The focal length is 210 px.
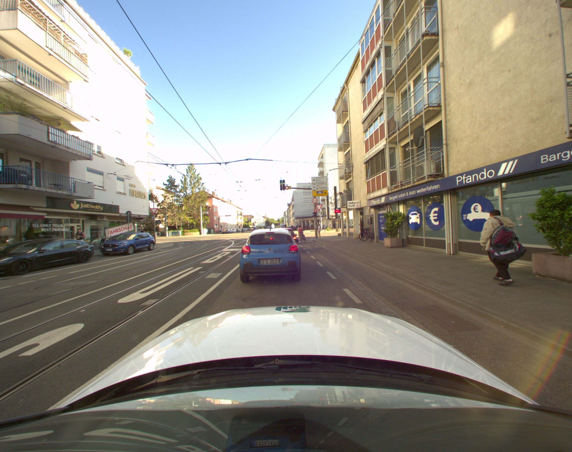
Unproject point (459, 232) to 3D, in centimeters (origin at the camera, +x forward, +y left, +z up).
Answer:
(807, -640, -27)

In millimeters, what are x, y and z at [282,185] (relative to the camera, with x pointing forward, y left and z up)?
(23162, 785, 4238)

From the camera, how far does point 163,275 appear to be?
7151 millimetres

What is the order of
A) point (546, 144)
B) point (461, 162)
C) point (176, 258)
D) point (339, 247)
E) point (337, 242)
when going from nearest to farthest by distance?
point (546, 144)
point (461, 162)
point (176, 258)
point (339, 247)
point (337, 242)

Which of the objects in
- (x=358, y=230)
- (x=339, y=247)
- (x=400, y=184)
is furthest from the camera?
(x=358, y=230)

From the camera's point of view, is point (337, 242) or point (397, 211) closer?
point (397, 211)

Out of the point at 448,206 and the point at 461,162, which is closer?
the point at 461,162

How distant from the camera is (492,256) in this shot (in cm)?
441

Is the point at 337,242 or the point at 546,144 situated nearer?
the point at 546,144

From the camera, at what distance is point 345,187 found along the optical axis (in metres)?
21.2

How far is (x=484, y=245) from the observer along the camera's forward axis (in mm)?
4651

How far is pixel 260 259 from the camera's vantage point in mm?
5637

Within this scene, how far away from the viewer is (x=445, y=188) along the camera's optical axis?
7.84 metres

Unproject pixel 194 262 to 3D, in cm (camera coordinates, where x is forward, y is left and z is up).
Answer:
(965, 432, -170)

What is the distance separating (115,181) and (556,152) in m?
26.3

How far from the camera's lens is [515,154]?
19.4 feet

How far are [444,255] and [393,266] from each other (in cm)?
278

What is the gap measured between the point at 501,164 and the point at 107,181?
25209 millimetres

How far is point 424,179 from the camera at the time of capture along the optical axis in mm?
8775

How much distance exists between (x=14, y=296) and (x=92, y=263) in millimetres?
7021

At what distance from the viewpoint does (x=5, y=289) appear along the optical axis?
636 centimetres

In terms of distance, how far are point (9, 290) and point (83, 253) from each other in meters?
6.92

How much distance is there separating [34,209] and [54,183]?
10.5ft
